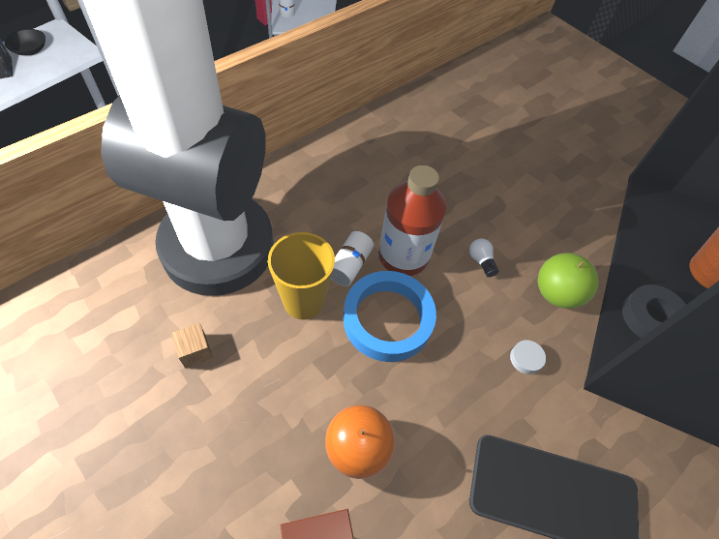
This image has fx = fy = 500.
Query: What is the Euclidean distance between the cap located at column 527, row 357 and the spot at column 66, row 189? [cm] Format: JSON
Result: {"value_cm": 53.5}
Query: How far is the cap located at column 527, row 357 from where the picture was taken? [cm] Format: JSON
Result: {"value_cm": 55.7}
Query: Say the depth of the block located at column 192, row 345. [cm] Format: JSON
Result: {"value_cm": 51.8}
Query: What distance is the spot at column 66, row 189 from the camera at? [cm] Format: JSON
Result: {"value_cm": 53.3}
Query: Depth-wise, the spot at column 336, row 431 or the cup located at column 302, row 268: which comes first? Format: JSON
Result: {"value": "spot at column 336, row 431"}
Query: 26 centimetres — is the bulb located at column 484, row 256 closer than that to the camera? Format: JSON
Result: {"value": false}
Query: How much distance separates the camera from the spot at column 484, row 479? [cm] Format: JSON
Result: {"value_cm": 49.1}
